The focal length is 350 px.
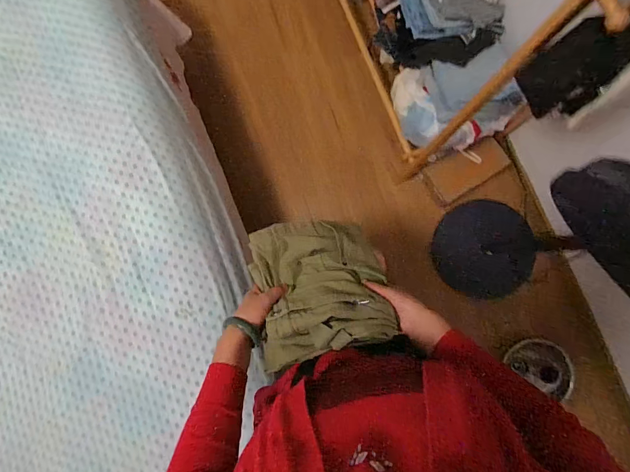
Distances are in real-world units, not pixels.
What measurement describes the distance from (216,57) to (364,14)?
636mm

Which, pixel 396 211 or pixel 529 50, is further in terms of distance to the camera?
pixel 396 211

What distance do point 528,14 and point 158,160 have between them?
112.6cm

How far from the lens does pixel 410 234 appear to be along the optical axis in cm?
140.1

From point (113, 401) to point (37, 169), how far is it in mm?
601

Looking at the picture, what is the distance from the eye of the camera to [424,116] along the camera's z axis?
113.7 cm

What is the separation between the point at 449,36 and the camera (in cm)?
106.7

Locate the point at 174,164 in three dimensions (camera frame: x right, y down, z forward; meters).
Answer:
(-0.361, -0.185, 0.908)

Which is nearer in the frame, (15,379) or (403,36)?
(15,379)

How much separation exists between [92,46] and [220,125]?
0.688m

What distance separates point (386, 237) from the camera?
142.2 cm

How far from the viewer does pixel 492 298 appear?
136.5 cm

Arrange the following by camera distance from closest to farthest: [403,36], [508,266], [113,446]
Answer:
[113,446], [403,36], [508,266]

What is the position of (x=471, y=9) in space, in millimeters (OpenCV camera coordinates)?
(484, -704, 1095)

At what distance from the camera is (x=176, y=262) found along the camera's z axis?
845mm

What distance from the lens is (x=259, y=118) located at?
1503mm

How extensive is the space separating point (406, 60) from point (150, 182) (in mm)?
905

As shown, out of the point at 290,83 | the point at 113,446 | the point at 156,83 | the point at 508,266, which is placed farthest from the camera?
the point at 290,83

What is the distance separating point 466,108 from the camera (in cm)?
78.5

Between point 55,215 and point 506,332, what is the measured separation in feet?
4.910

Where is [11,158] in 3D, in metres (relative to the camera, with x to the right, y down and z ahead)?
(-0.764, -0.195, 0.890)

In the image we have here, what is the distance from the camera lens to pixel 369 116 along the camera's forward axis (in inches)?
56.41
